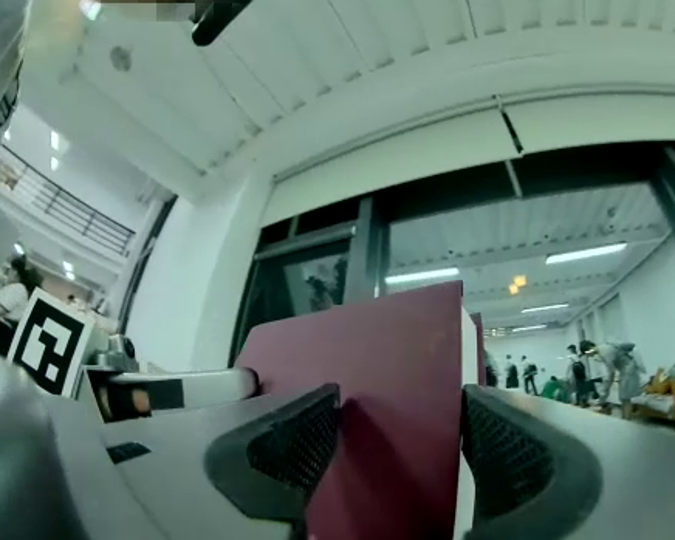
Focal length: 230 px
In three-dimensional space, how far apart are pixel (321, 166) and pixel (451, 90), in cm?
102.1

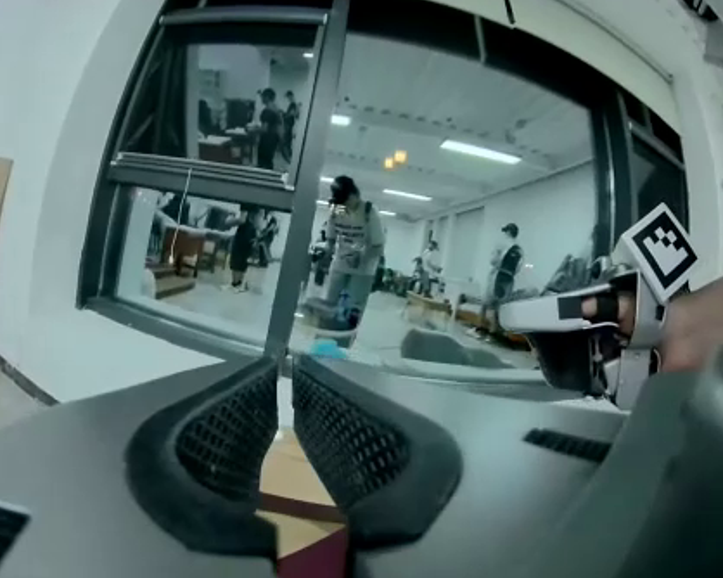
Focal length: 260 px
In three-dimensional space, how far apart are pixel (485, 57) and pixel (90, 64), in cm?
200.3

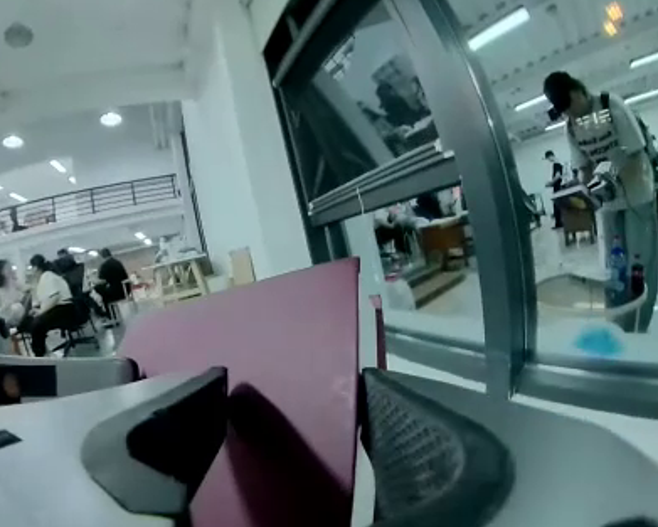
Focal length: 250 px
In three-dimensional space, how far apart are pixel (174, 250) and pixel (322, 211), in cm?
172.0

